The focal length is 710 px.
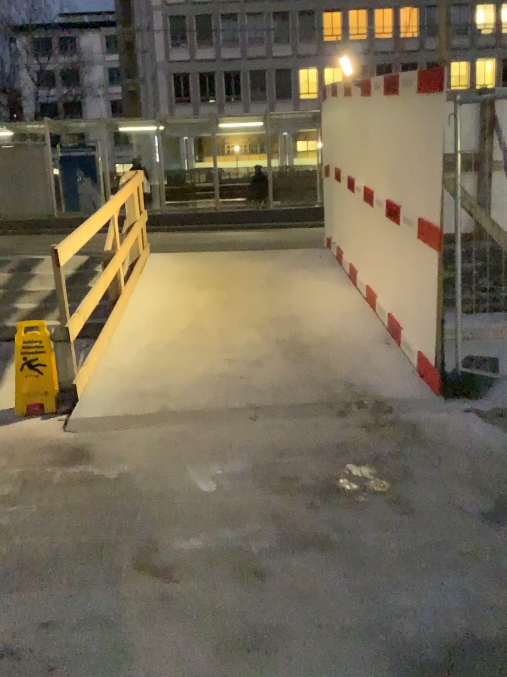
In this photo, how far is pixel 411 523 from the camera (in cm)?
309

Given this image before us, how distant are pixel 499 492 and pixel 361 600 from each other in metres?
1.10

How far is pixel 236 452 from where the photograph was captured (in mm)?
3966

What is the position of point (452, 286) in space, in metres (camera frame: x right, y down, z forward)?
(1.34, -0.35, 4.77)

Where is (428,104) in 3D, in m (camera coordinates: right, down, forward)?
(1.13, -1.51, 4.56)

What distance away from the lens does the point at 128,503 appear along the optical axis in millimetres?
3407

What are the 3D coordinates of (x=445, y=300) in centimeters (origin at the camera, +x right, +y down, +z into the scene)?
(130, -26, 481)

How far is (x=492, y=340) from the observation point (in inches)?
193

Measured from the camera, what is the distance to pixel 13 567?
9.48ft

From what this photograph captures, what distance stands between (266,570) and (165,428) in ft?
5.65

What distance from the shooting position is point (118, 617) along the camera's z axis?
2522mm

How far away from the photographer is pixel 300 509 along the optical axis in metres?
3.27

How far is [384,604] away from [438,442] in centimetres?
159

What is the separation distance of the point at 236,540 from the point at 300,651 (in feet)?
2.55

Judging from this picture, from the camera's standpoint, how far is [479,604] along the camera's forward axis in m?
2.49

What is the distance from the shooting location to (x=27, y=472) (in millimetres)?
3824
